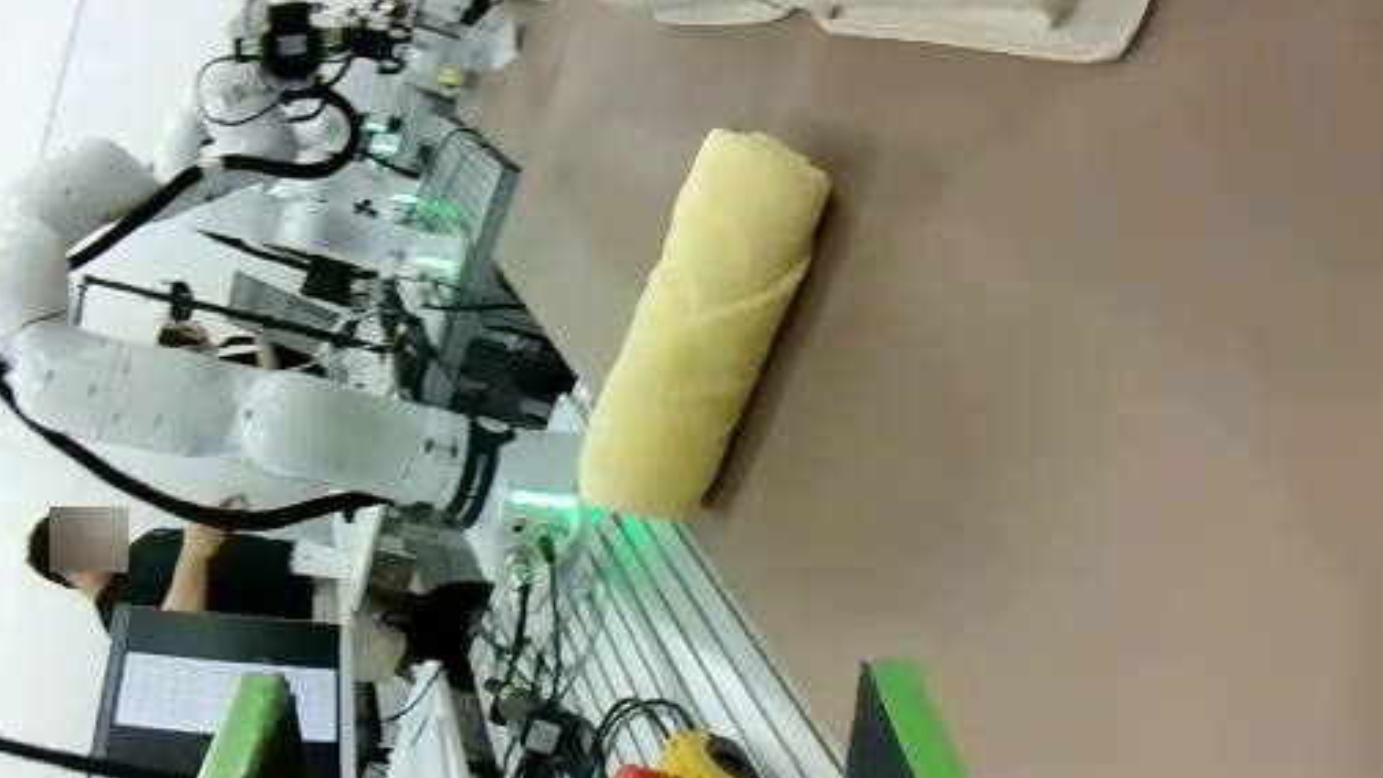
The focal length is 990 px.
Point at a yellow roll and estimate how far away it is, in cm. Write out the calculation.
Location: (707, 316)
Endpoints: (631, 512), (780, 141)
Size in pixels = sqrt((780 - 631)^2 + (512 - 141)^2) = 400 px
True size: about 22.0 cm
Distance = focal length * true size / size in pixels = 990 * 22.0 / 400 = 54.5 cm
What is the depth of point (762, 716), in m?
0.724
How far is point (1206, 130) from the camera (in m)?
0.304
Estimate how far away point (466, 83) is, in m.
3.065
